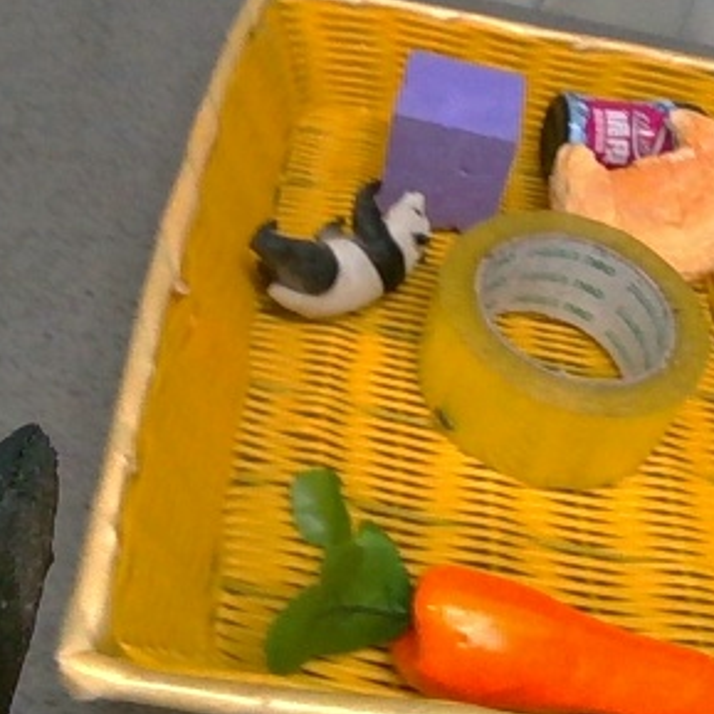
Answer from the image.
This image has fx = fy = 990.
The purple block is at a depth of 44.7 centimeters.
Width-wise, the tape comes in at 10.0 centimeters.
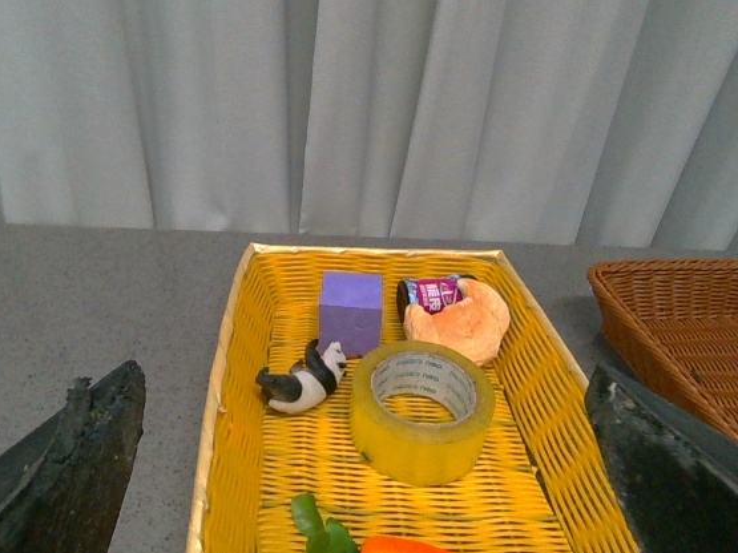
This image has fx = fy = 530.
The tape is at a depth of 37.4 centimeters.
